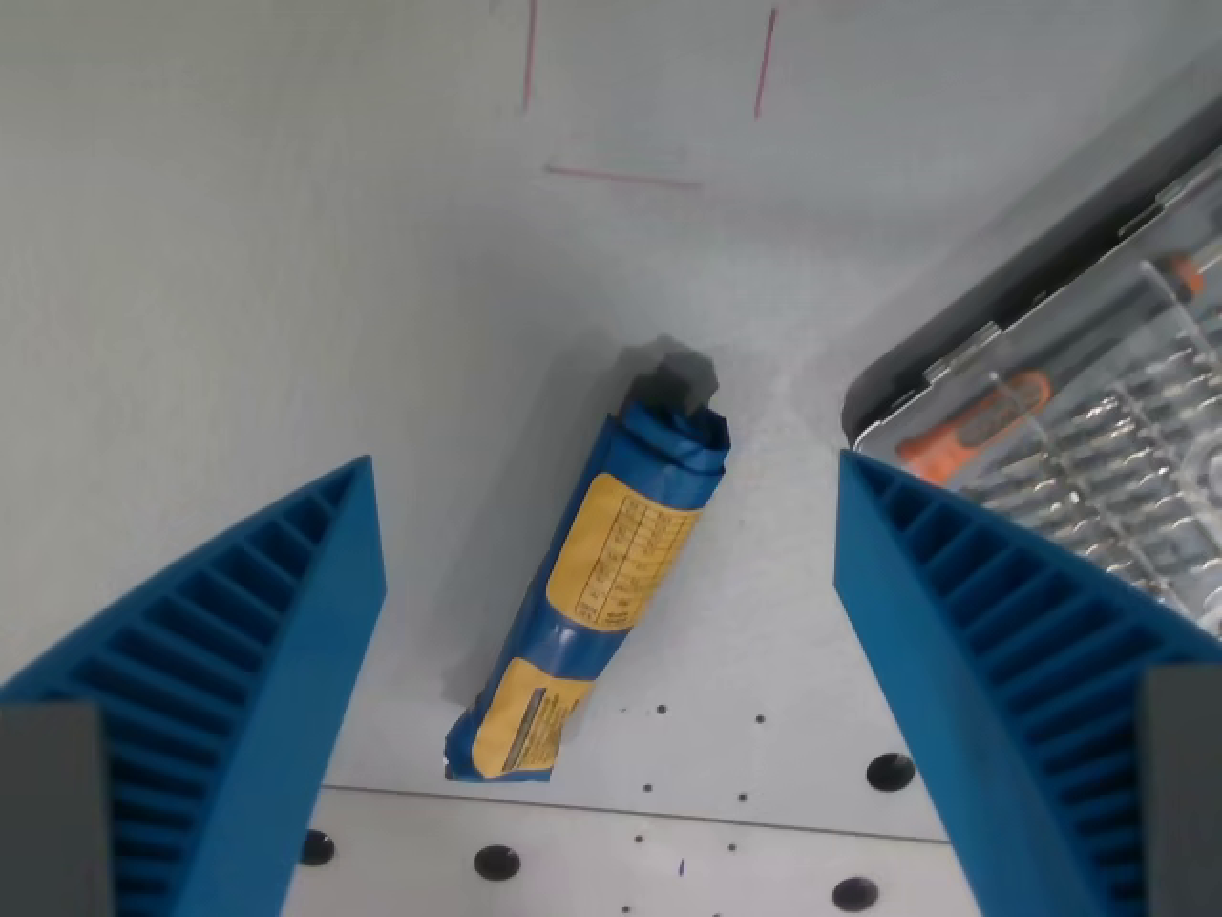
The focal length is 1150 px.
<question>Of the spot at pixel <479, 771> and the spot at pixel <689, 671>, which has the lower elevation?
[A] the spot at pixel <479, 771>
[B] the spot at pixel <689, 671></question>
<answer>[B] the spot at pixel <689, 671></answer>
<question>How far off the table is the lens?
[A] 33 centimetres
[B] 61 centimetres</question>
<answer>[A] 33 centimetres</answer>
